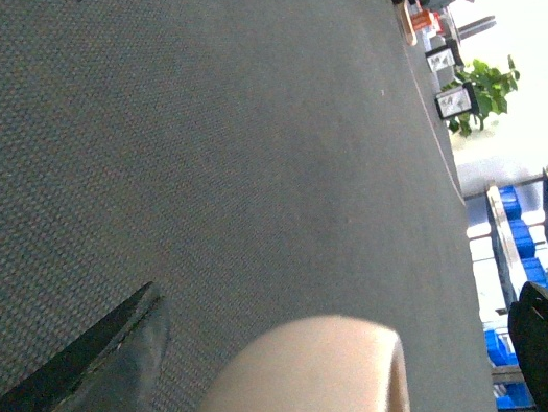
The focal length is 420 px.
(1) Is the spot at pixel (122, 91) nearer to the camera than the spot at pixel (427, 271), or the other way round?
[A] the spot at pixel (427, 271)
[B] the spot at pixel (122, 91)
Solution: B
(2) How far from the camera would you say the spot at pixel (46, 204) is?
[A] 5.4 cm
[B] 11.4 cm
[C] 7.9 cm
Solution: B
(3) I want the one farther from the camera, the spot at pixel (365, 136) or the spot at pixel (90, 374).
[A] the spot at pixel (365, 136)
[B] the spot at pixel (90, 374)
Solution: A
(4) which one closer to camera, the spot at pixel (341, 245) or the spot at pixel (72, 313)?
[A] the spot at pixel (72, 313)
[B] the spot at pixel (341, 245)
Solution: A
